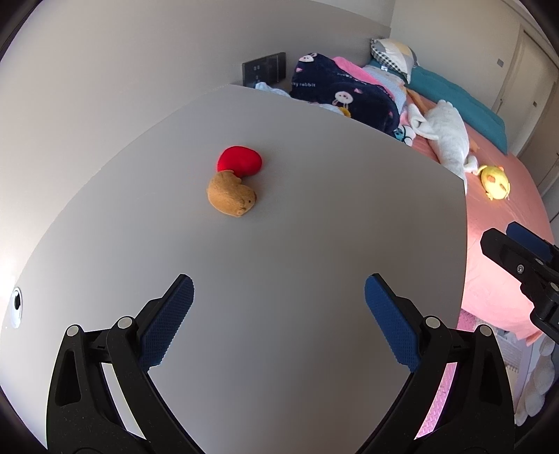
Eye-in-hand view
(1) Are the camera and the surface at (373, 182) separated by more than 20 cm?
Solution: Yes
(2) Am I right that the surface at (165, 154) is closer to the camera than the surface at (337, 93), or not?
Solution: Yes
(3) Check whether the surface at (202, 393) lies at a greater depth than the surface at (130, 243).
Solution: No
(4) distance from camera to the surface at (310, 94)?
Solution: ~47.9 cm
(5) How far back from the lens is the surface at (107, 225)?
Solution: ~18.8 cm
